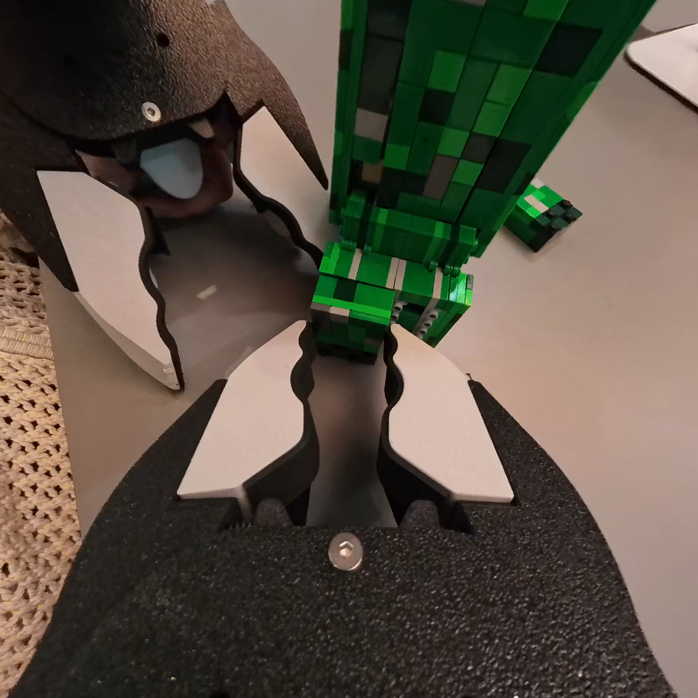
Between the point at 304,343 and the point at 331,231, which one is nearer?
the point at 304,343

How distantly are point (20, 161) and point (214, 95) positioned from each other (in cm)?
6.8

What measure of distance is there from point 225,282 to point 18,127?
0.300 ft

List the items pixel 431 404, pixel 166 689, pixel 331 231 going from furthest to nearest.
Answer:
pixel 331 231, pixel 431 404, pixel 166 689

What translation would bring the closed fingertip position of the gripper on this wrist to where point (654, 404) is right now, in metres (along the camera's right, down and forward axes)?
(0.169, 0.040, 0.019)

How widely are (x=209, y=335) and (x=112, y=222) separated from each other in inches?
2.58

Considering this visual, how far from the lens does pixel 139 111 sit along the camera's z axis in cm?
10.2

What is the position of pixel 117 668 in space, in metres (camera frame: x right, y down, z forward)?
(-0.030, 0.041, 0.038)

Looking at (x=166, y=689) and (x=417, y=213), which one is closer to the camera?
(x=166, y=689)

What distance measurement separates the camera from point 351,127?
93mm

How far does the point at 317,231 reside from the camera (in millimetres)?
143

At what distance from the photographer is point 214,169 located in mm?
151

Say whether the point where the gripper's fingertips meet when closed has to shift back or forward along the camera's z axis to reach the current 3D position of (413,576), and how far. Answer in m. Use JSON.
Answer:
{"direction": "back", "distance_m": 0.097}

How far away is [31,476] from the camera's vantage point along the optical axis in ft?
0.54

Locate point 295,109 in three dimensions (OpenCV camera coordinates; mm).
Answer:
(-23, -103, 126)

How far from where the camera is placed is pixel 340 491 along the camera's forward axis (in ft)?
0.45

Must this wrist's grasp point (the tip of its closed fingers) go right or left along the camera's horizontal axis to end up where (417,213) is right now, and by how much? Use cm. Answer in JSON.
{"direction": "right", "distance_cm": 2.6}

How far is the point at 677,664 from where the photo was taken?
0.12m

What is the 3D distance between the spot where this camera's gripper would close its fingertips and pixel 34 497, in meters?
0.20

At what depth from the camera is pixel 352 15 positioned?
71 mm

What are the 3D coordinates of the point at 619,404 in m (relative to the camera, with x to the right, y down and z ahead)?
(0.149, 0.030, 0.161)

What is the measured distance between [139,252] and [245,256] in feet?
0.23

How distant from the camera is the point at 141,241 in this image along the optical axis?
0.376 feet

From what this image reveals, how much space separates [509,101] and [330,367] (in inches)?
4.81

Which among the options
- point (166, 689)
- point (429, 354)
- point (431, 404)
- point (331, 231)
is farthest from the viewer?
point (331, 231)

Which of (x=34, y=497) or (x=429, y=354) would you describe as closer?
(x=429, y=354)

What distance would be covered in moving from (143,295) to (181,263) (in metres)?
0.07
